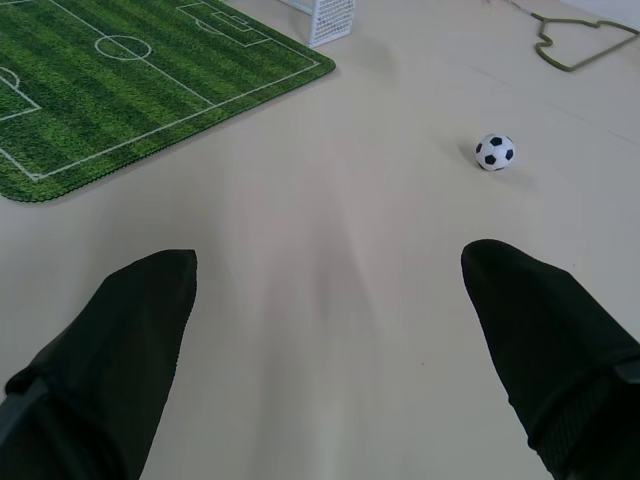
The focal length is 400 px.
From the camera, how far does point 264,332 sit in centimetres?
15.4

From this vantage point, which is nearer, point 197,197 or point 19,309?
point 19,309

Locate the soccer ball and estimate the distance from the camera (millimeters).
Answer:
[494,153], 250 millimeters

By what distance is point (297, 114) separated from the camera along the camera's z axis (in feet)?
0.85

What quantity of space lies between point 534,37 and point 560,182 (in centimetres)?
30.6

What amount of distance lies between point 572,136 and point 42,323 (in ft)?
1.18

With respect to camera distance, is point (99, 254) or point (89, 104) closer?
point (99, 254)

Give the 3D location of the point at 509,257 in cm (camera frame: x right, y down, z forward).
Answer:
(4.2, 0.4, 8.5)

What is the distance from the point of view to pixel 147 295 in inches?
2.84

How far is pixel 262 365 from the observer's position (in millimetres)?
145

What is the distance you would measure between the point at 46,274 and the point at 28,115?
4.29 inches

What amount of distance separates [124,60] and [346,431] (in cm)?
26.7

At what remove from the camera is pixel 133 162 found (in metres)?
0.20

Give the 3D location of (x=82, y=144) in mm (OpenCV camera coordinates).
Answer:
(-119, -49, 200)

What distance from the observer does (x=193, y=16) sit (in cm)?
33.4

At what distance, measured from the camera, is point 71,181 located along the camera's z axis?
182 mm

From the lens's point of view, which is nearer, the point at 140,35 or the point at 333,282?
the point at 333,282

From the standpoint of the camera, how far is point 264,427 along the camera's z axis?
5.15 inches
